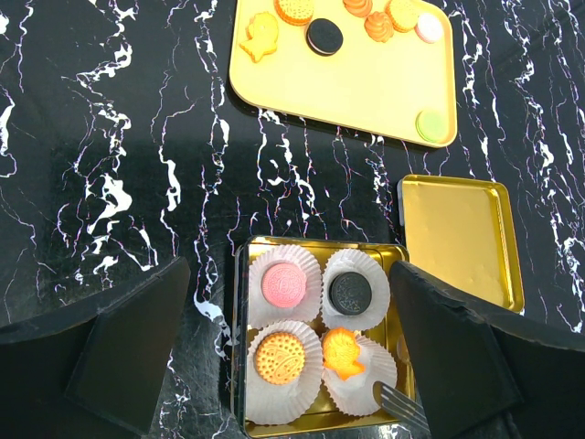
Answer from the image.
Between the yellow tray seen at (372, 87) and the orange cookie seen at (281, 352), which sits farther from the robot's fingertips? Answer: yellow tray
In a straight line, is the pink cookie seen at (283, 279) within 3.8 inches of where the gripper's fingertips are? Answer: No
